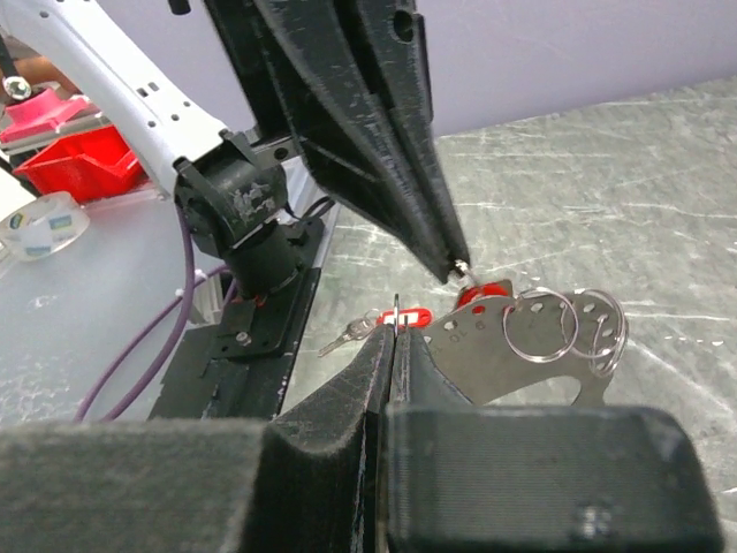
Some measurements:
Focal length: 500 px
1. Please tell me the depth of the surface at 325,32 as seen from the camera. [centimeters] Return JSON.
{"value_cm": 14.9}
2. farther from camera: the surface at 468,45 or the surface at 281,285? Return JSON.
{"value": "surface at 468,45"}
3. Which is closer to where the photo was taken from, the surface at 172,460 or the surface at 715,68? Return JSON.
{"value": "surface at 172,460"}
